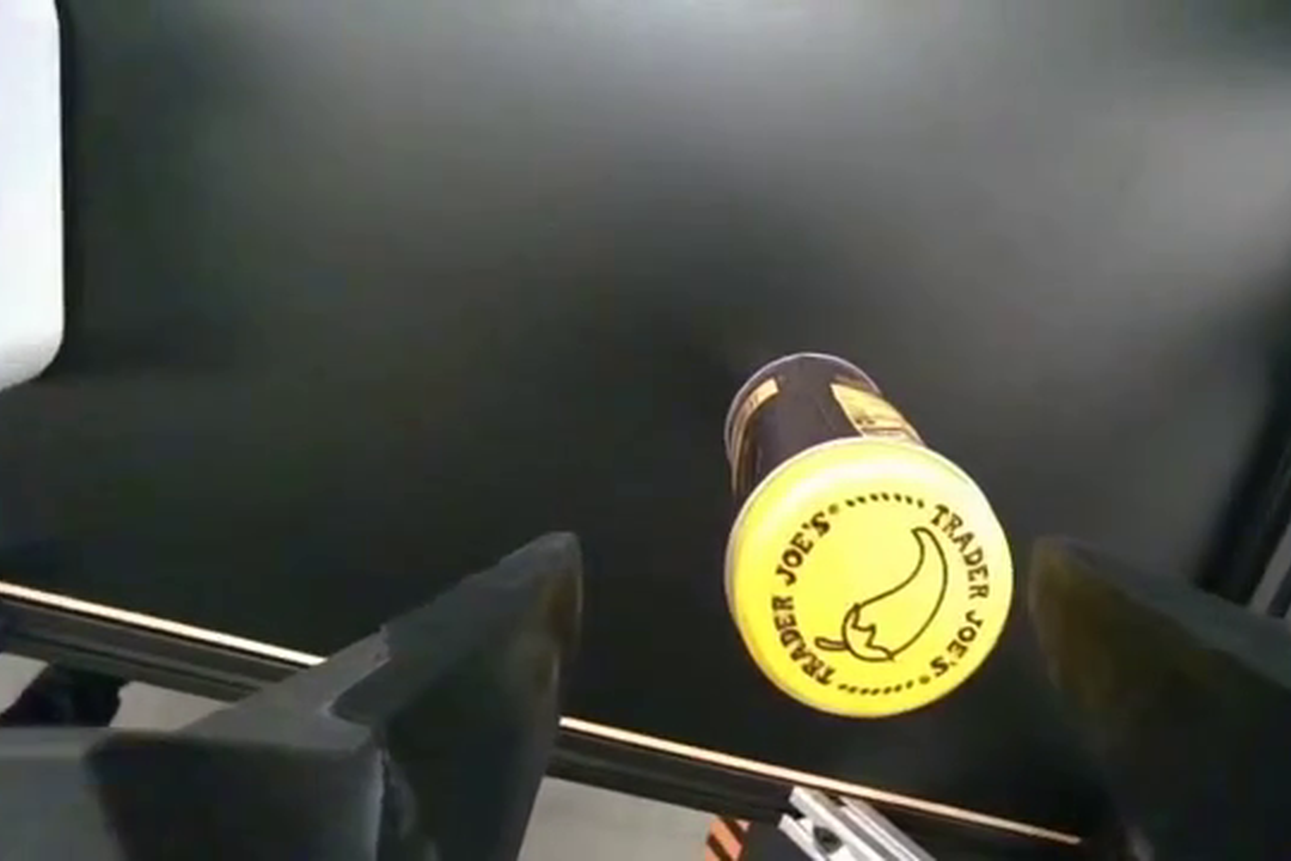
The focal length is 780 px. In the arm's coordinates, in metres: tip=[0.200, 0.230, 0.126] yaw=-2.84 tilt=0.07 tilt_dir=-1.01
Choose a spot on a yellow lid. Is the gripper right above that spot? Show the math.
Yellow lid: at (869, 551)
Where the gripper would land: (802, 503)
Gap right in the picture ≈ 0.011 m
Gap up in the picture ≈ -0.009 m
Picture right, in the arm's axes = (cos(yaw), sin(yaw)) = (cos(-2.84), sin(-2.84)) = (-0.955, -0.297)
Picture up, in the arm's axes = (-sin(yaw), cos(yaw)) = (0.297, -0.955)
Move = gap right × picture right + gap up × picture up = 0.011 × (-0.955, -0.297) + (-0.009) × (0.297, -0.955) = (-0.013, 0.005) m
Target = tip + move = (0.200, 0.230) + (-0.013, 0.005) = (0.187, 0.235) m
Length of the move = √((-0.013)² + 0.005²) = 0.014 m
Lined up (within 0.02 m)? 0.014 < 0.02, so yes
